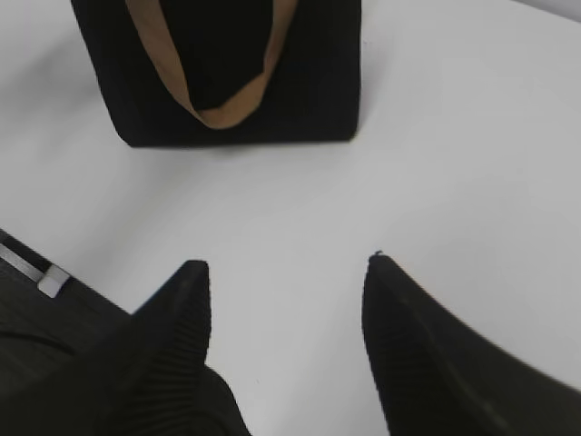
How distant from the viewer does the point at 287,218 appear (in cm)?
41.4

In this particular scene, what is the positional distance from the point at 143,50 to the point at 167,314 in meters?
0.341

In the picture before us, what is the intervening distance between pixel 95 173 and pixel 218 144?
123 mm

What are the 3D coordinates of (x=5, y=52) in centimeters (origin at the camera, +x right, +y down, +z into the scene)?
(-33.9, -17.6, 53.0)

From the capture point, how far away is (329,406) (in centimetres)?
33.3

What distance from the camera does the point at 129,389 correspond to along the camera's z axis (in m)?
0.065

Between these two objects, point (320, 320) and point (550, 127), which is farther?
point (550, 127)

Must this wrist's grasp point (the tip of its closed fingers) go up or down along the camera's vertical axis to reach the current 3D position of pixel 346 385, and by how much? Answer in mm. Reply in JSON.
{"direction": "down", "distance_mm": 114}

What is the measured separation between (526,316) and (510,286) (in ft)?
0.086

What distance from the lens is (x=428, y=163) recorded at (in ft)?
1.448

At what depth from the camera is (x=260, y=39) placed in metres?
0.364

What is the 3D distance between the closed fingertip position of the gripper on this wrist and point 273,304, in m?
0.260

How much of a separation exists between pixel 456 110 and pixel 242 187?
240 mm

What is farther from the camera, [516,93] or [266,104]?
[516,93]

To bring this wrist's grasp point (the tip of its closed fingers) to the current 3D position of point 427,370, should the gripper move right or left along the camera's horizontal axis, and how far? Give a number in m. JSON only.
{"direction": "right", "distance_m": 0.024}

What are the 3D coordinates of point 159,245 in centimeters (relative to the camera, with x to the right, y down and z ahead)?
(-12.0, 4.0, 40.2)

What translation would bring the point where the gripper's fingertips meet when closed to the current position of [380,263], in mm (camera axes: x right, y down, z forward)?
(24, -10, -8)

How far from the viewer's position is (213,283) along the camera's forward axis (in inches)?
15.09

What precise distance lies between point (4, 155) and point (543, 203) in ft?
1.734

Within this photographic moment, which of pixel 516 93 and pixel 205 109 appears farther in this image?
pixel 516 93

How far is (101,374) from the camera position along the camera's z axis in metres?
0.069

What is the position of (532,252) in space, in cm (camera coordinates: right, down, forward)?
(20.9, 4.5, 39.2)

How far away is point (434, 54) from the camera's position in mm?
517

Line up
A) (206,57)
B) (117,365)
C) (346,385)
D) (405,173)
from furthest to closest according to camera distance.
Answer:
(405,173) → (206,57) → (346,385) → (117,365)

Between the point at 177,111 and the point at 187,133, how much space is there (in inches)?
1.04

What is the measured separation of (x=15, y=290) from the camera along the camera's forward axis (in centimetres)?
108.9

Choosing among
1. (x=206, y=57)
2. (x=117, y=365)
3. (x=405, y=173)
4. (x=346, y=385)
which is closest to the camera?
(x=117, y=365)
